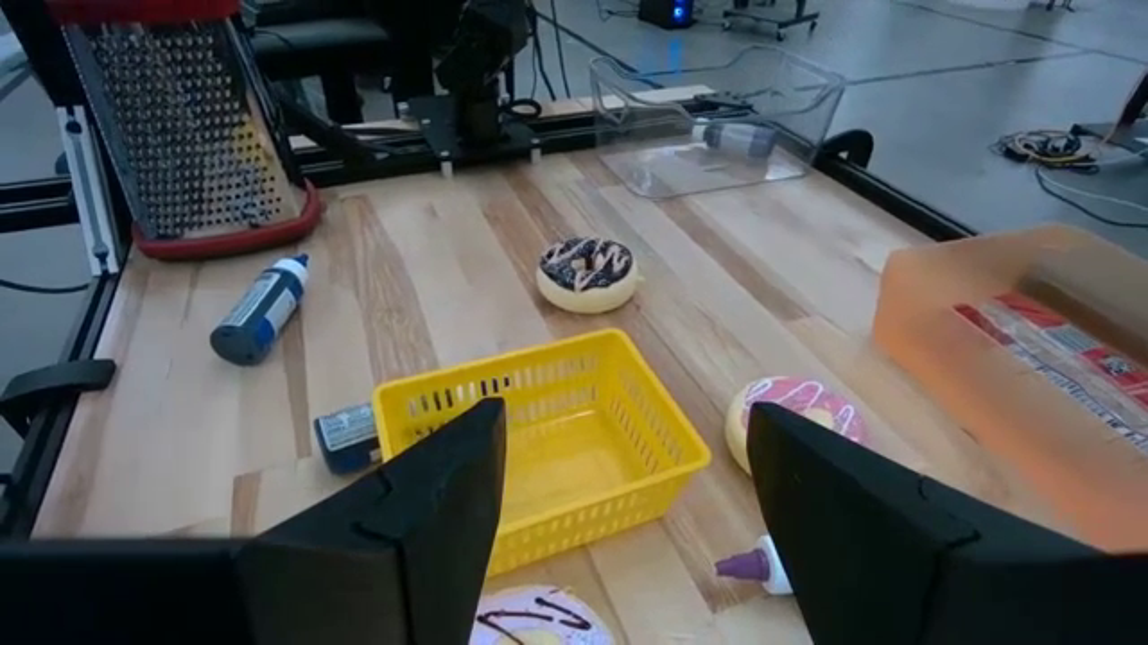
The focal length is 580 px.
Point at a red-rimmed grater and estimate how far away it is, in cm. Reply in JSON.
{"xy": [180, 126], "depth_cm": 48.2}
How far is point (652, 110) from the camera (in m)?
0.592
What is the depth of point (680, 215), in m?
0.605
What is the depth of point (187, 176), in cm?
50.1
